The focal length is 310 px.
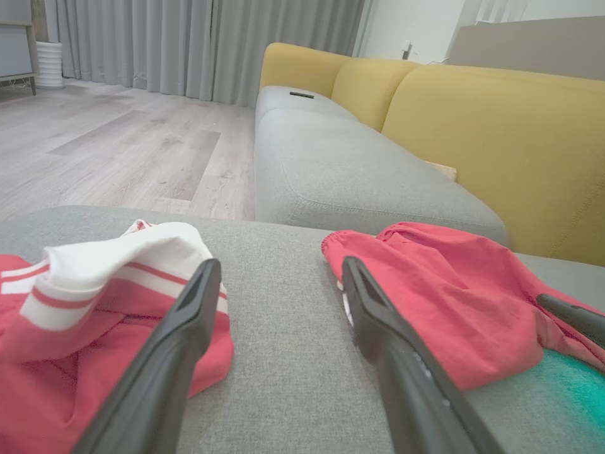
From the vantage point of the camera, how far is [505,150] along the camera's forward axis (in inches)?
33.83

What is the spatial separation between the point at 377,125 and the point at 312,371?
1649 mm

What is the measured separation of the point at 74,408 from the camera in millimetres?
115

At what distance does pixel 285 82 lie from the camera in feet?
8.675

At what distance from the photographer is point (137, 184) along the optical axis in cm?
125.5

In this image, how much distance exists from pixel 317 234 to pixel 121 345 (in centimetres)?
29.4

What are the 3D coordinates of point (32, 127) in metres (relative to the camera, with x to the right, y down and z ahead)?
(-1.514, -0.567, 1.597)

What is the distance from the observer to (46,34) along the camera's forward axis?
93.98 inches

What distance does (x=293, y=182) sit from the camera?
0.690 metres

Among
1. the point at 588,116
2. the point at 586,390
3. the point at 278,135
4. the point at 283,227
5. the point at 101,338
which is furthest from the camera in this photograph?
the point at 278,135

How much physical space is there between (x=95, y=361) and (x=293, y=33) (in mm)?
3742

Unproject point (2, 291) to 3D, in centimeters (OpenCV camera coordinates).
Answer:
(-13.5, 2.9, 12.3)

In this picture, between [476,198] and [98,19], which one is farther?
[98,19]

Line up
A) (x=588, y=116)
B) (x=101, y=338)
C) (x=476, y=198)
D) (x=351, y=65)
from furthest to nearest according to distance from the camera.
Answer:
(x=351, y=65) > (x=476, y=198) > (x=588, y=116) > (x=101, y=338)

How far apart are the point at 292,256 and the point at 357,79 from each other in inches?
80.08

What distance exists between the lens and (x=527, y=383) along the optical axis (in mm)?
248

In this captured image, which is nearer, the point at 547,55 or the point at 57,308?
the point at 57,308

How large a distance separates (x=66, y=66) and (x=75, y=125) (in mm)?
1979

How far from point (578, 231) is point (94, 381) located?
0.886m

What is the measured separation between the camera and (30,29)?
6.643 ft

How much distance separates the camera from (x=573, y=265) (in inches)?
21.23

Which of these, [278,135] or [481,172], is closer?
[481,172]

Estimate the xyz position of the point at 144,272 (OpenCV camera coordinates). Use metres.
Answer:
(-0.091, 0.026, 0.170)
